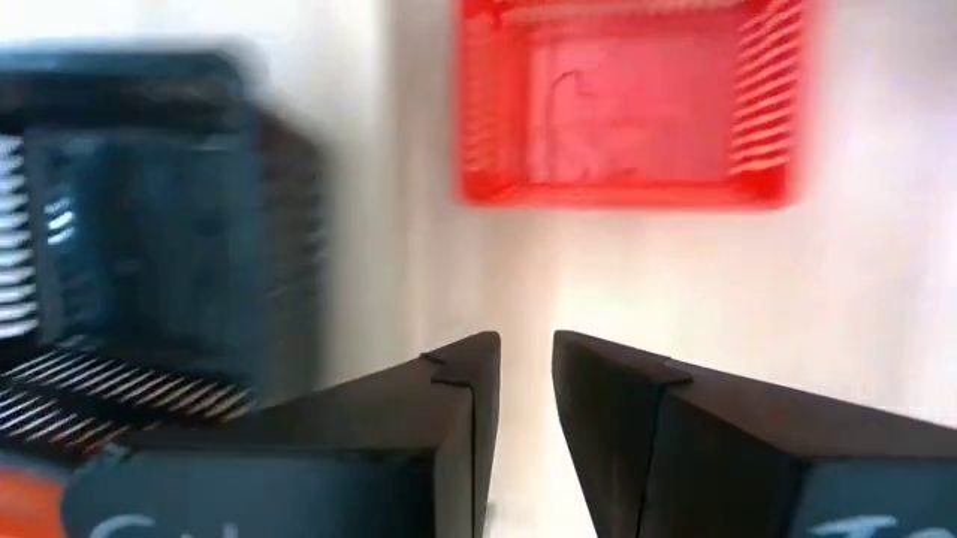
(1) I need the distance between the fingertips and the red basket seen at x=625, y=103. Measure in centimeters. Return JSON.
Solution: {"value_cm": 19.9}
